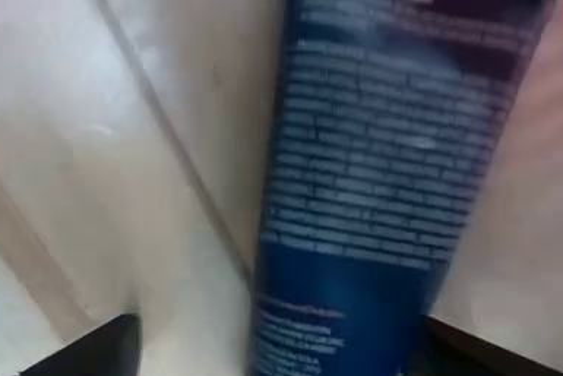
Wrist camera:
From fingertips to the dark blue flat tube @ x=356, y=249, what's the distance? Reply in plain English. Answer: The separation between the fingertips and the dark blue flat tube @ x=356, y=249 measures 3.6 cm.
